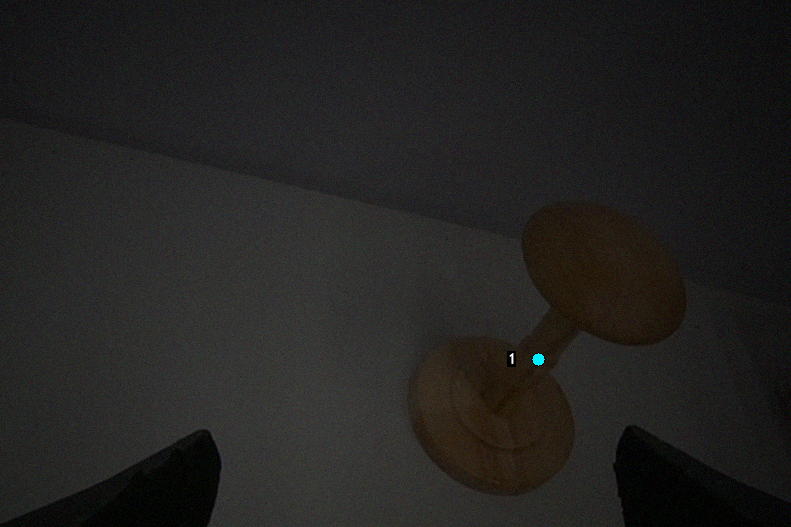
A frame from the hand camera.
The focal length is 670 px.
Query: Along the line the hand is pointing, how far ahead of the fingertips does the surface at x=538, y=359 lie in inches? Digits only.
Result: 10.0
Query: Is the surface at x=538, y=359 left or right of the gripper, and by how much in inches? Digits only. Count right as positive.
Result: +3.6
